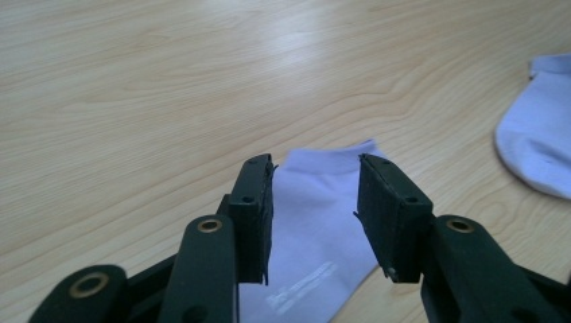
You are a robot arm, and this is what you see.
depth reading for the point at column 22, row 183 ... 19.1 centimeters
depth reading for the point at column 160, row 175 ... 19.7 centimeters
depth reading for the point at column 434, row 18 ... 31.2 centimeters
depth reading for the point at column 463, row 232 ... 6.6 centimeters
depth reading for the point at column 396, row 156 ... 21.2 centimeters
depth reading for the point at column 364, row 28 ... 29.7 centimeters
